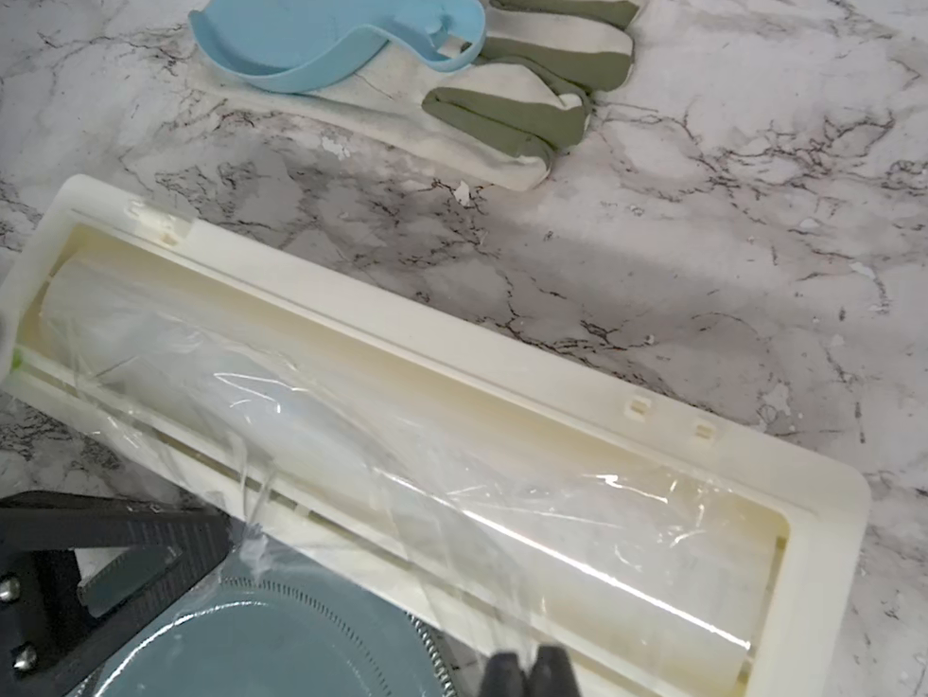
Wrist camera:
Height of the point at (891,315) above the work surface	0 cm
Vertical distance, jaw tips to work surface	18 cm
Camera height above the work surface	29 cm
